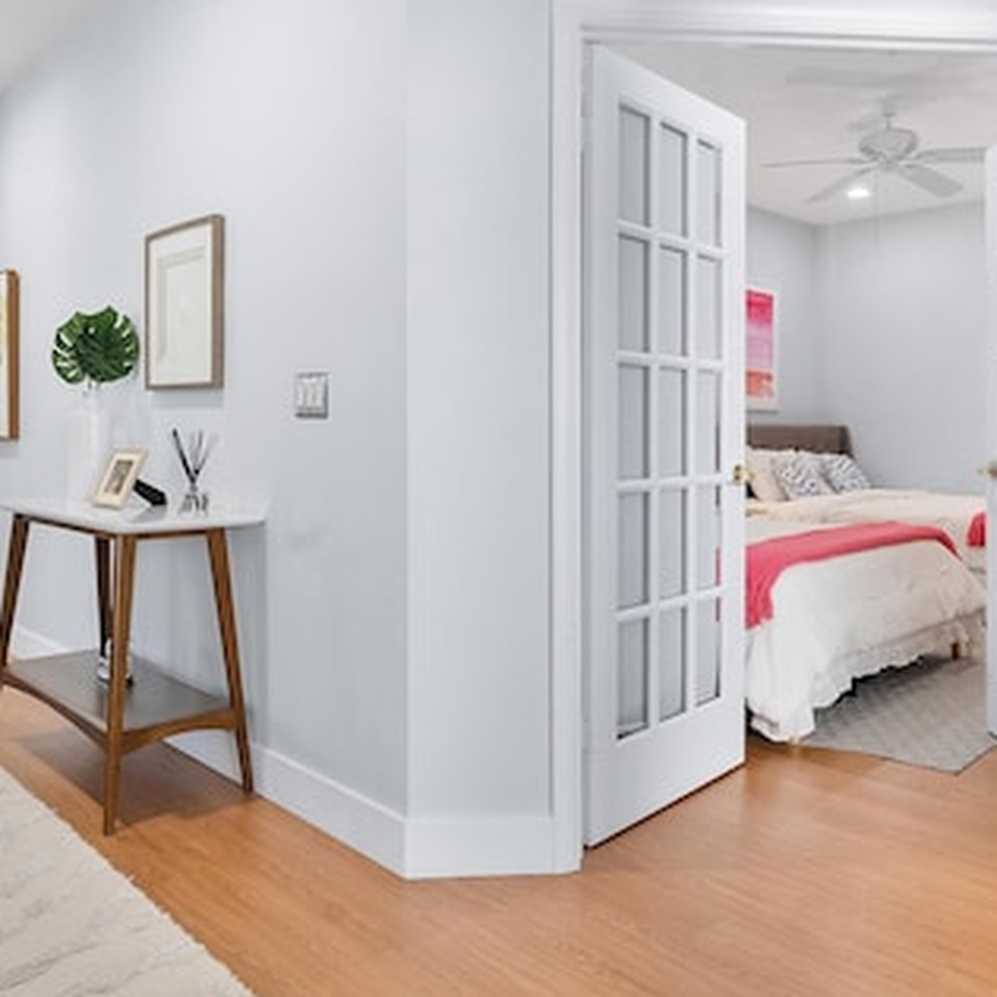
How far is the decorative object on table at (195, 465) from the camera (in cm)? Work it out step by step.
Edges: (194, 430), (187, 511)
Physical size ≈ 24.8 cm
Size in the image = sqrt((194 - 187)^2 + (511 - 430)^2) = 81 px
Focal length ≈ 980 px
Distance = focal length * physical size / size in the image = 980 * 24.8 / 81 = 300.0 cm
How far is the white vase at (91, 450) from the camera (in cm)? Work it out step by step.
Edges: (91, 383), (85, 502)
Physical size ≈ 38.0 cm
Size in the image = sqrt((91 - 85)^2 + (502 - 383)^2) = 119 px
Distance = focal length * physical size / size in the image = 980 * 38.0 / 119 = 312.9 cm
